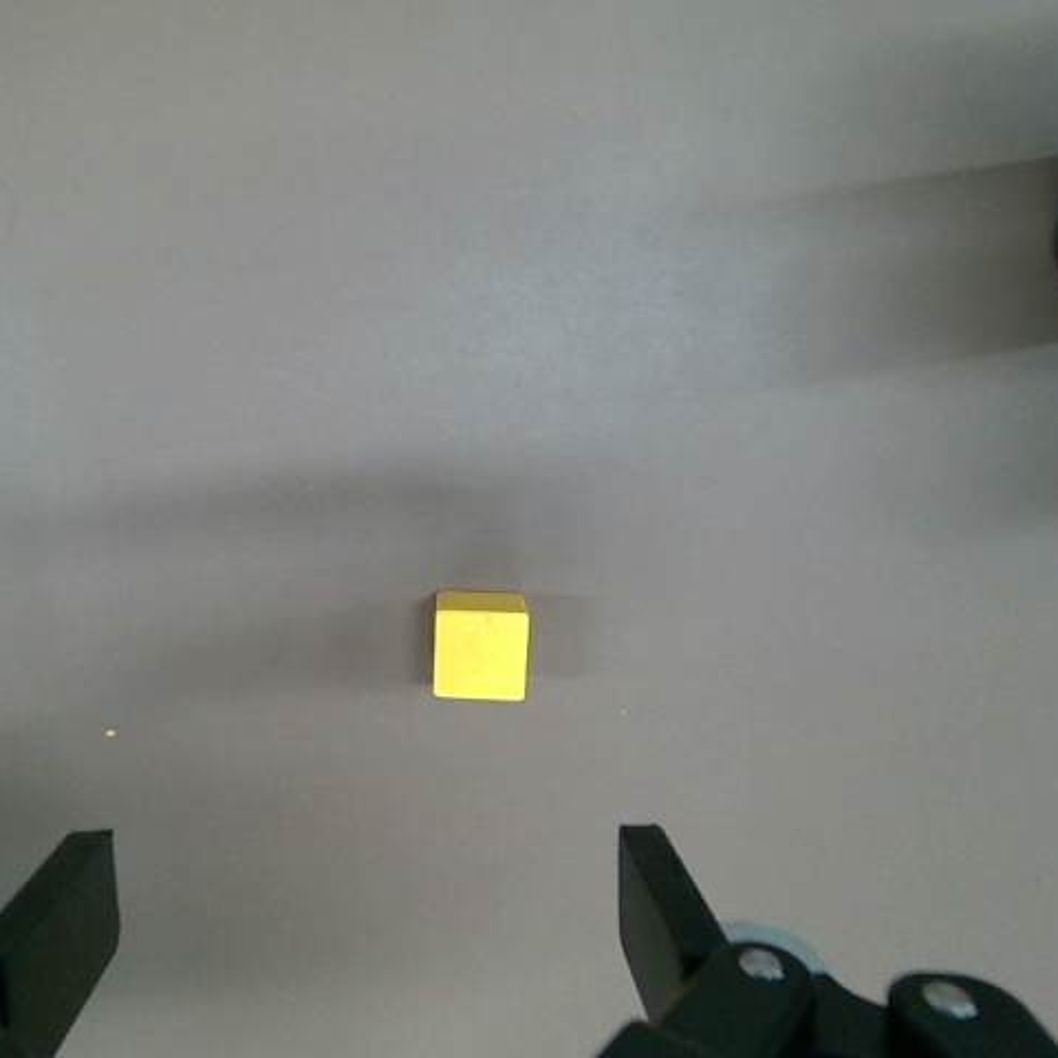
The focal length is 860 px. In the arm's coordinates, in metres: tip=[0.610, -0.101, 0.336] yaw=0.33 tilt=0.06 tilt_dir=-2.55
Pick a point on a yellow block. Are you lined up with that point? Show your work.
Yellow block: pixel (479, 627)
Where the gripper would land: (434, 558)
Gap right in the picture: about 0.026 m
Gap up in the picture: about -0.029 m
Picture right, in the arm's axes = (cos(yaw), sin(yaw)) = (cos(0.33), sin(0.33)) = (0.946, 0.324)
Picture up, in the arm's axes = (-sin(yaw), cos(yaw)) = (-0.324, 0.946)
Move = gap right * picture right + gap up * picture up = 0.026 * (0.946, 0.324) + (-0.029) * (-0.324, 0.946) = (0.034, -0.019) m
Goal = tip + move = (0.610, -0.101) + (0.034, -0.019) = (0.644, -0.120) m
Distance to move = sqrt(0.034^2 + (-0.019)^2) = 0.039 m
Lined up (within 0.02 m)? 0.039 >= 0.02, so no
